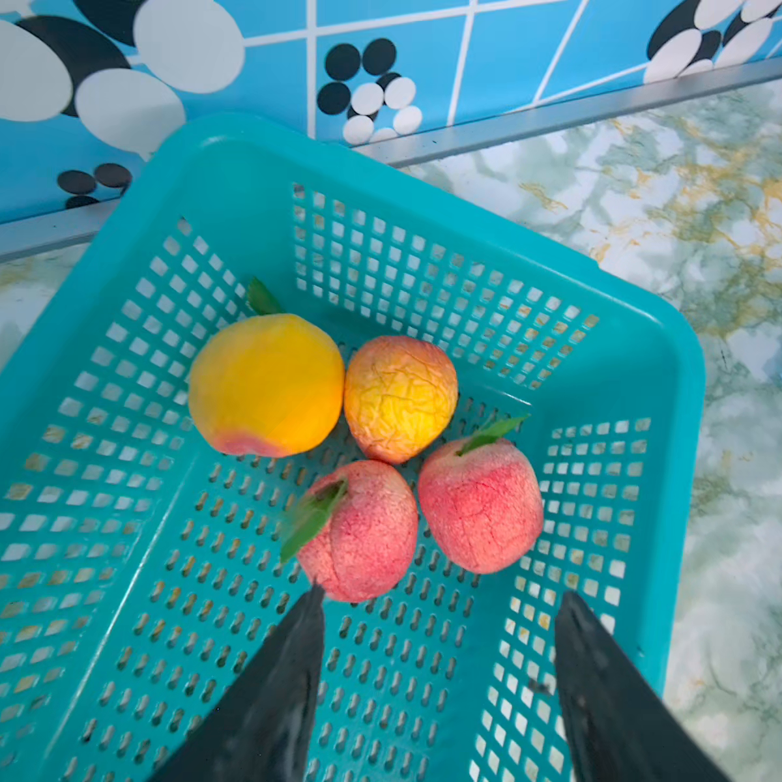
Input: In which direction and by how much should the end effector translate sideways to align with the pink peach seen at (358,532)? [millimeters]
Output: left 34
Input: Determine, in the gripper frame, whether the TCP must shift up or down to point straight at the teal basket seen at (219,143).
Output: up
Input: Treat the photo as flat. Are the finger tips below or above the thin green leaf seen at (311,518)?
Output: below
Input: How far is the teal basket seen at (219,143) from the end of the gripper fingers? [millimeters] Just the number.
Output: 206
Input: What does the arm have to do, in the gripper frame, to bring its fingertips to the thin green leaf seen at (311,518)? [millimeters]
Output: left 56, down 61 and forward 89
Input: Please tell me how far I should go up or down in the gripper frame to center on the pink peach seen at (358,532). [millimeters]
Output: down 70
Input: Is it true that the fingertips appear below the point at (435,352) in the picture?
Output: yes
